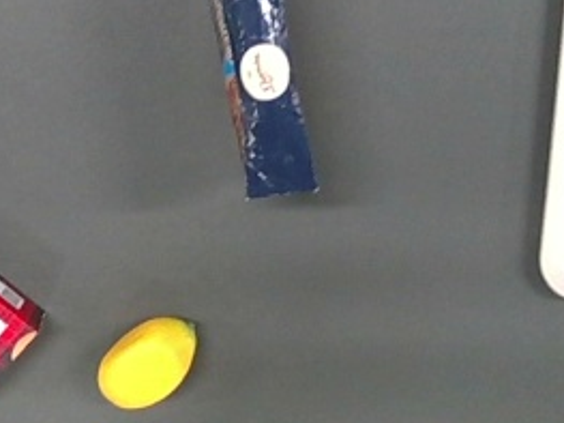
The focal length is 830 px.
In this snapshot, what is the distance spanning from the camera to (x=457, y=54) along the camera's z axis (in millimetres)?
587

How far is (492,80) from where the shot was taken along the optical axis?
59.3cm

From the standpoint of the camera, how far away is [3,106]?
1.855 feet

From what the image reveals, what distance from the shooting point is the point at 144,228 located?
60.1 cm

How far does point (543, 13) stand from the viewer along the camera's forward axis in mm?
583

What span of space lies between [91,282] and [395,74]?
0.871 ft

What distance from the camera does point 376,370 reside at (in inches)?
25.56

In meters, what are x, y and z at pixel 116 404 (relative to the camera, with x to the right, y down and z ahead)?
(-0.128, 0.148, 0.633)

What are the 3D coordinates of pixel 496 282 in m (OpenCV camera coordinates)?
(0.157, 0.052, 0.636)

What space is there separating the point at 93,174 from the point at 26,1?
0.422 ft

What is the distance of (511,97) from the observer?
0.60 metres

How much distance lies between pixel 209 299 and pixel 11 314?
0.15 m

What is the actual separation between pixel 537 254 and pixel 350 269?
138 millimetres

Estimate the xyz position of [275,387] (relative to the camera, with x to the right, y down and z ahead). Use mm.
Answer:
(-6, 135, 646)

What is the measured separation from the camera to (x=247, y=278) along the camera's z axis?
61.8 centimetres

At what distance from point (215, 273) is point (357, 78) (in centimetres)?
17.4

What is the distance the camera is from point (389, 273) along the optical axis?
0.63 meters

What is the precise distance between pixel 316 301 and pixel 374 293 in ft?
0.14
